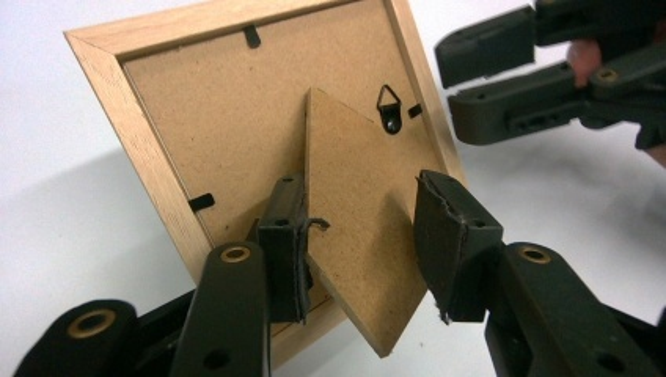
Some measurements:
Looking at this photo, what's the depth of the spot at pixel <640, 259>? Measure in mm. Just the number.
192
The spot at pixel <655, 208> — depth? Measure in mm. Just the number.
214
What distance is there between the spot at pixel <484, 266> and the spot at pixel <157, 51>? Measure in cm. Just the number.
10.8
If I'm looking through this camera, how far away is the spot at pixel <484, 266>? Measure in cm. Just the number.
6.7
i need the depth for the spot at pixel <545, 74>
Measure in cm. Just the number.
12.5
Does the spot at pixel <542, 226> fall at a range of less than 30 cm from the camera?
yes
